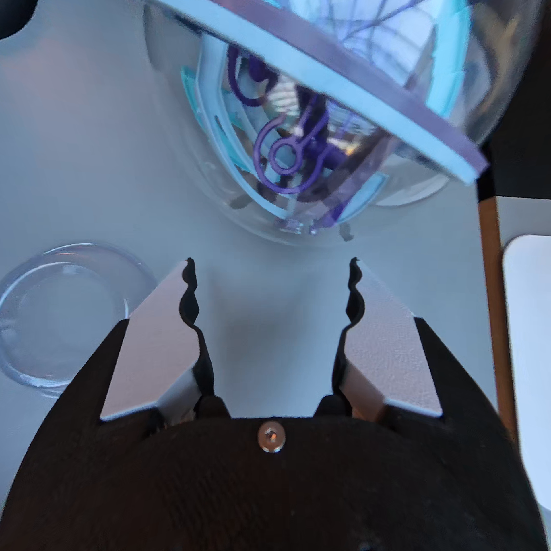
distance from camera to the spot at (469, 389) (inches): 2.5
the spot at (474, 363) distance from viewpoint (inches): 7.7
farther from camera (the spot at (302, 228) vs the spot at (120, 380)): spot at (302, 228)
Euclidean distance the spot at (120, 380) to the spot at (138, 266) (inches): 5.3
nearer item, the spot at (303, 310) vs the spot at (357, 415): spot at (357, 415)
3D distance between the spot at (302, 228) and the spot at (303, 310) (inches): 2.6
